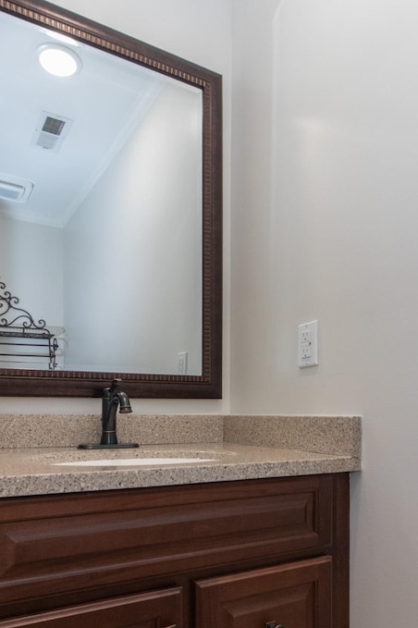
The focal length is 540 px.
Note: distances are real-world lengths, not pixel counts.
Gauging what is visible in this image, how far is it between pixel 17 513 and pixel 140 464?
506 millimetres

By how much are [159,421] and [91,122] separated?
90 cm

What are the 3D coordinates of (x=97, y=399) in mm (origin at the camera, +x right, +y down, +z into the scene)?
(-307, 235, 1521)

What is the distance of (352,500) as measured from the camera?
123cm

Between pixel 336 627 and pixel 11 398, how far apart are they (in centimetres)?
93

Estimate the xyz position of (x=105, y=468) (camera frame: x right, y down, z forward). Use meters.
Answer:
(-0.18, 0.28, 0.99)

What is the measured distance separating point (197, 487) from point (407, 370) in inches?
19.0

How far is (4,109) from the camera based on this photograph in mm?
1440

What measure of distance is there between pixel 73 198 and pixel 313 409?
88 cm

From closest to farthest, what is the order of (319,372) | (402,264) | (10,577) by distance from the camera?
(10,577) → (402,264) → (319,372)

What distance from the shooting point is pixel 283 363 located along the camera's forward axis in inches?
59.0

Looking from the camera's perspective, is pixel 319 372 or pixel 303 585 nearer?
pixel 303 585

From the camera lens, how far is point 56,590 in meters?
0.88

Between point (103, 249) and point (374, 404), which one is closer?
point (374, 404)

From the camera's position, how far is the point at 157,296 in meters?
1.67

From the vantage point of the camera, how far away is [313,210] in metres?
1.41

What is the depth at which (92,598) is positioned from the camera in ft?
3.00

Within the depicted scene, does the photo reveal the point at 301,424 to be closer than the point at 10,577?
No

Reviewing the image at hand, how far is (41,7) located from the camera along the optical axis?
149 cm

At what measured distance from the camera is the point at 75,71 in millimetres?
1565

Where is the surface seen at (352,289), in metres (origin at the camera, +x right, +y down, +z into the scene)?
(0.34, -0.06, 1.27)

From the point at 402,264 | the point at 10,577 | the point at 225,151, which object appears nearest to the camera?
the point at 10,577

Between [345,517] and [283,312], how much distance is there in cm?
55
